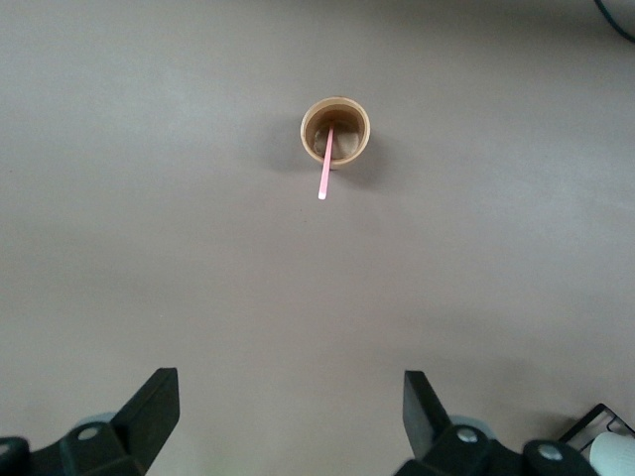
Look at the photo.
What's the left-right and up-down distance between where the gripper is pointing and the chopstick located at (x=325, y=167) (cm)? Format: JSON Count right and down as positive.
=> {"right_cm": 2.0, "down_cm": -11.0}
